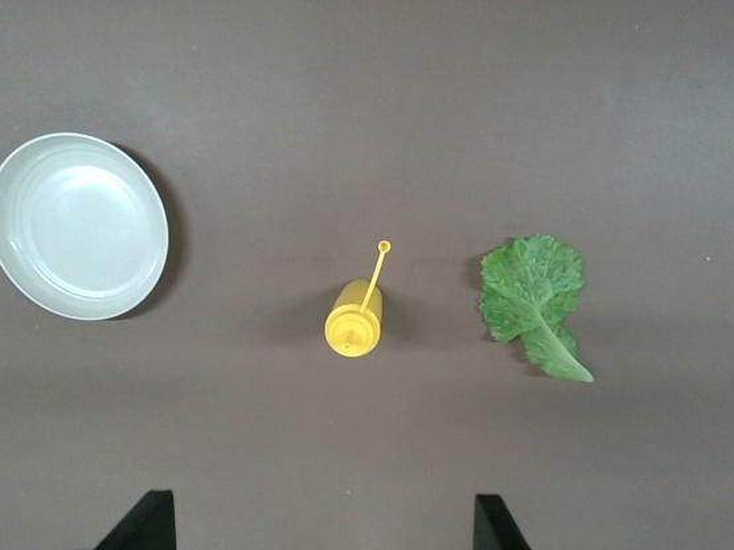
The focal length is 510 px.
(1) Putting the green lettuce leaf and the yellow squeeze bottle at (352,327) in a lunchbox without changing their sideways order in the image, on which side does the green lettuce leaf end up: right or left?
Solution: Right
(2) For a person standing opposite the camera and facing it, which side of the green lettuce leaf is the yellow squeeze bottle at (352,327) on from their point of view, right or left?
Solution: Right
